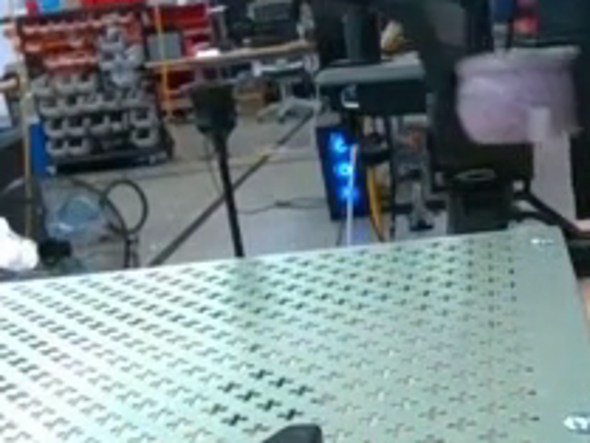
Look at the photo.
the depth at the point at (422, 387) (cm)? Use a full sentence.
In this image, the depth of the point at (422, 387) is roughly 21.5cm.

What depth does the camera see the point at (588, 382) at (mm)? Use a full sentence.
The z-distance from the camera to the point at (588, 382) is 198mm.

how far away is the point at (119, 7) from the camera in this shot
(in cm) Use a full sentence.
In camera coordinates, the point at (119, 7) has a depth of 379.5cm.

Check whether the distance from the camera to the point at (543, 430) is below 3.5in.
no

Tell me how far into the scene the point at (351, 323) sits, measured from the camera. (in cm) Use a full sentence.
The distance from the camera to the point at (351, 323) is 26.8cm.

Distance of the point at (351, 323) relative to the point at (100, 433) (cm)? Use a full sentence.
The distance from the point at (100, 433) to the point at (351, 323) is 8.0cm.

